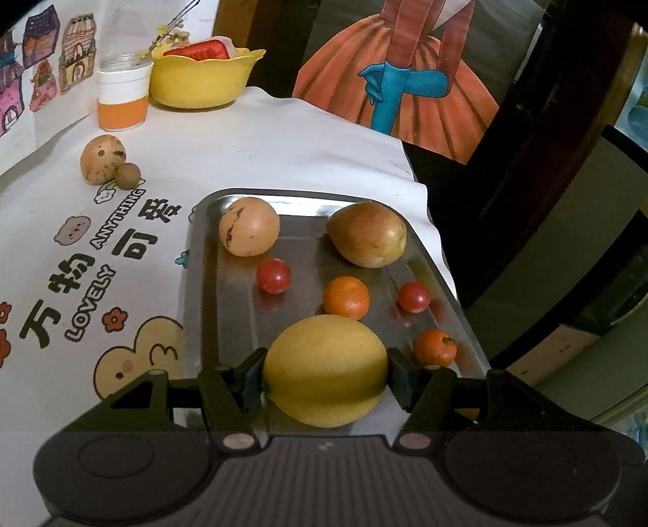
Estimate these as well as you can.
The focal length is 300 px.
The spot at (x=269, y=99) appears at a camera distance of 51.3 cm.
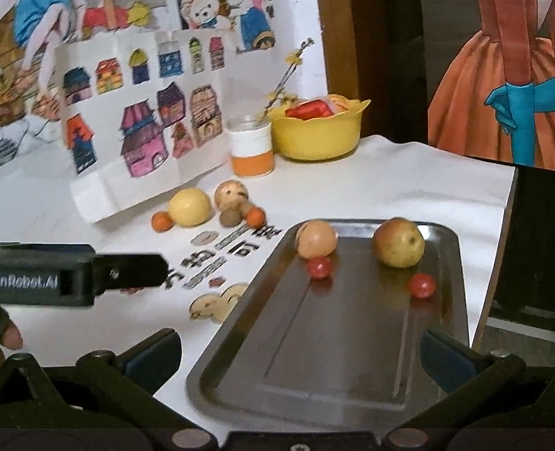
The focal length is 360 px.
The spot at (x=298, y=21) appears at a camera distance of 78.3 cm.
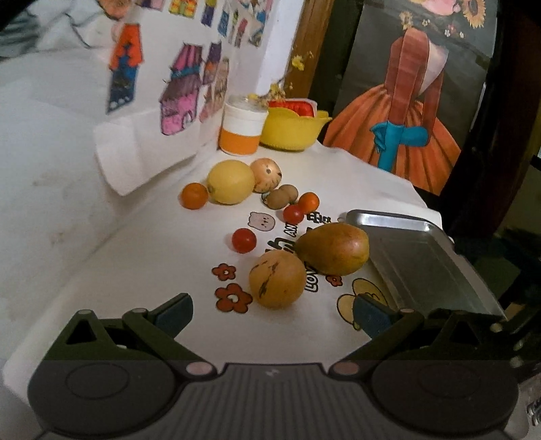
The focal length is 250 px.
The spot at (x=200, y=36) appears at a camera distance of 21.8 cm.
